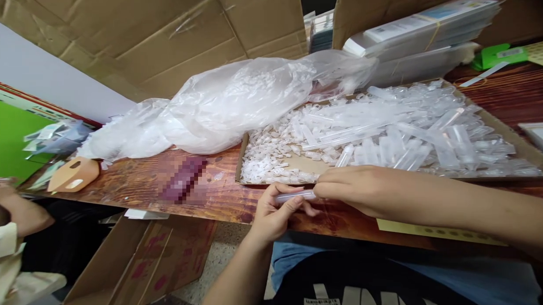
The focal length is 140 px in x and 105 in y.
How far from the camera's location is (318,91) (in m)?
0.43

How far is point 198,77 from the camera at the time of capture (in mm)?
241

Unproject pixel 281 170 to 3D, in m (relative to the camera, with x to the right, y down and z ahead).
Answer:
(0.021, 0.053, 0.312)

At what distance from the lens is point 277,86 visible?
0.23m

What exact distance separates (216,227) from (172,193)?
82.2 cm

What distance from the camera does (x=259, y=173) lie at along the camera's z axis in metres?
0.32

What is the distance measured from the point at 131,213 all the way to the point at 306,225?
0.53 meters

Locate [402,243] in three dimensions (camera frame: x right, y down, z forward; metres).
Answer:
(0.185, 0.172, 0.206)

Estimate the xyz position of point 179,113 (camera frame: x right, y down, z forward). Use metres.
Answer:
(-0.157, -0.088, 0.232)

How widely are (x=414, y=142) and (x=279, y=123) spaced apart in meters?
0.28

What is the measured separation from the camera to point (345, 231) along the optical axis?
0.752 feet

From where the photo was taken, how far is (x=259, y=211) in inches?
8.40

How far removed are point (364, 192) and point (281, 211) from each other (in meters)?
0.12

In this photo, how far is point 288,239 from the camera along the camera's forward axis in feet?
1.20

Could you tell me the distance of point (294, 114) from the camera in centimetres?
38.7

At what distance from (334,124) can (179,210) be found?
466mm

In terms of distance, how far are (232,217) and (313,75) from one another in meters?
0.38

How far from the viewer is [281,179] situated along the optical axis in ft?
0.96
